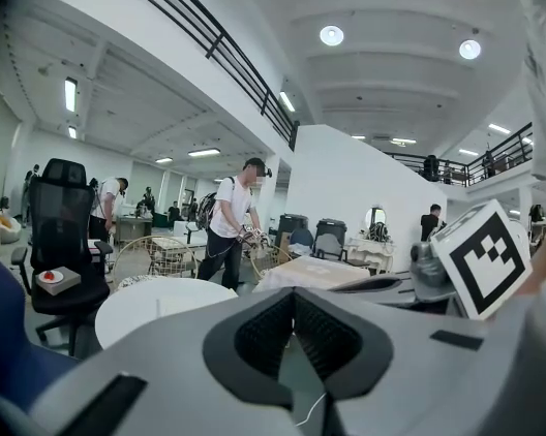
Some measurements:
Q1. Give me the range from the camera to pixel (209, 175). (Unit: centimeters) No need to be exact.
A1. Maybe 582 centimeters.

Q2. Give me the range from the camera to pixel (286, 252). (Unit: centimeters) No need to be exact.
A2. Maybe 286 centimeters.

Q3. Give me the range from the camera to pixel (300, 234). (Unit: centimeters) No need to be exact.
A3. Maybe 267 centimeters.

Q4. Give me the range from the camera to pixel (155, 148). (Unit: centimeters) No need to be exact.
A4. Maybe 419 centimeters.

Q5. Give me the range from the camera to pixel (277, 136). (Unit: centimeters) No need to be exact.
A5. Maybe 310 centimeters.

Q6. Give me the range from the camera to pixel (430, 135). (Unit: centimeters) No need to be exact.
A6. Maybe 444 centimeters.

